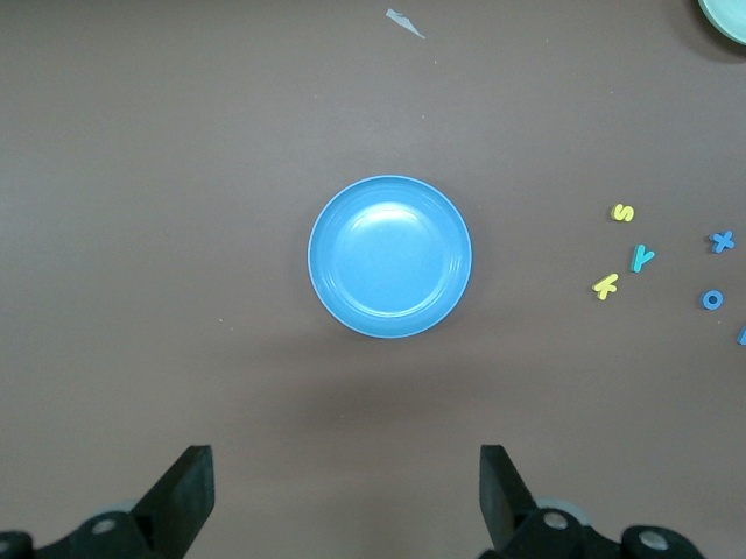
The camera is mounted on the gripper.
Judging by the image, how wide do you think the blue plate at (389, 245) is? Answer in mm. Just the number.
198

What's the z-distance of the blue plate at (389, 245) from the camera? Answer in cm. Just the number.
56.3

